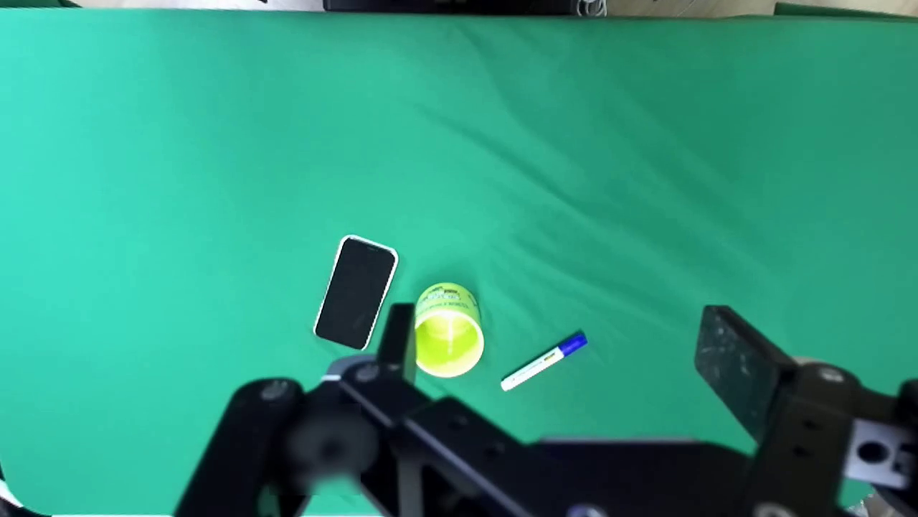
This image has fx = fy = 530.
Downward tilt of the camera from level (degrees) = 72
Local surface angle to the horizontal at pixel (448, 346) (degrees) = 55
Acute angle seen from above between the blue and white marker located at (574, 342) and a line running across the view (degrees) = 36
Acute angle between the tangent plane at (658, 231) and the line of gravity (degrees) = 90
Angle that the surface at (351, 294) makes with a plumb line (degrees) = 89
